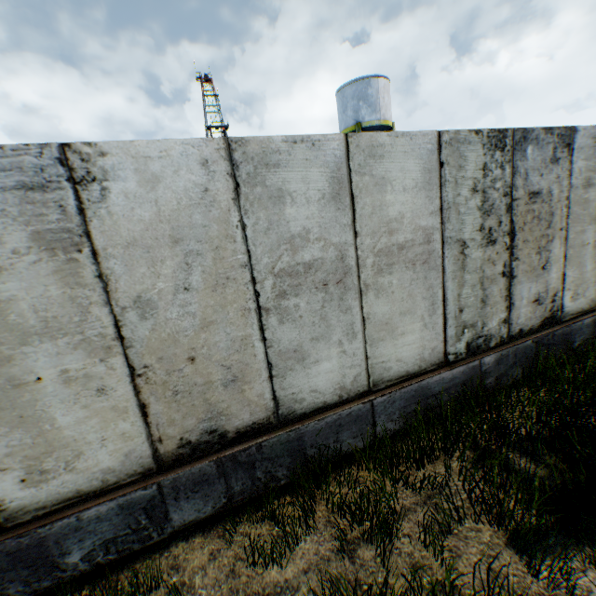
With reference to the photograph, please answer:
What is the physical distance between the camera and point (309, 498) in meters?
3.11

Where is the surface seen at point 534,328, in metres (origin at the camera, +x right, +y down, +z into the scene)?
(3.69, 0.47, 4.66)

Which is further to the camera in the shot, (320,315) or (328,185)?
(320,315)

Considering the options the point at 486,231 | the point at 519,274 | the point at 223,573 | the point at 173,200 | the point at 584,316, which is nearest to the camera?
the point at 173,200

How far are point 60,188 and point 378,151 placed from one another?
2903 mm

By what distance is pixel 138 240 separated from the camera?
8.18 feet

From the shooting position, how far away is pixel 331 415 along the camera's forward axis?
3469 mm

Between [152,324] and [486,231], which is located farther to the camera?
[486,231]

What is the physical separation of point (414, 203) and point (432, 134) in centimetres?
78

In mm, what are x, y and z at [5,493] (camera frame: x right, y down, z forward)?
(-2405, 1602, 2447)

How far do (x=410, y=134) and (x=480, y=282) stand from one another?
2.17 metres

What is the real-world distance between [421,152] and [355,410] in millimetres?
3085

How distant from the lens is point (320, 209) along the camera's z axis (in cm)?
304

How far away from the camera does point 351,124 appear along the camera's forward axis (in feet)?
73.9

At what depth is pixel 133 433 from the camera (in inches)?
108

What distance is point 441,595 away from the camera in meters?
2.36

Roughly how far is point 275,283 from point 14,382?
226 centimetres

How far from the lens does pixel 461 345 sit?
4121 mm

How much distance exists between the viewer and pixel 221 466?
3.07 m

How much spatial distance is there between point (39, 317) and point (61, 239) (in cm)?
63

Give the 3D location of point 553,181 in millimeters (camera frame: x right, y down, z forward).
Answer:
(3649, -1668, 4254)

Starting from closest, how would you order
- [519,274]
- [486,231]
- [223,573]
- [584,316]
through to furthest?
[223,573]
[486,231]
[519,274]
[584,316]

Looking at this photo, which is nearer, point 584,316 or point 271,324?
point 271,324
